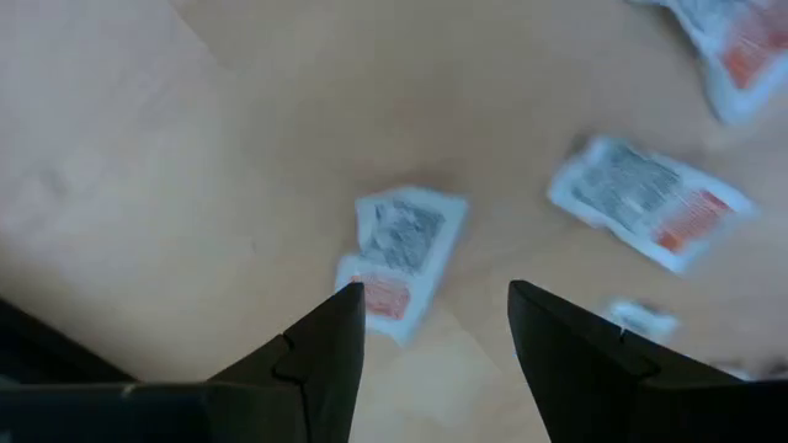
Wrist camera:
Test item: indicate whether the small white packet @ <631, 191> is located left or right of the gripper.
right

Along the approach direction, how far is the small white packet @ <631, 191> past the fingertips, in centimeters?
approximately 1.8 cm

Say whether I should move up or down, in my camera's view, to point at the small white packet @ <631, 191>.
up

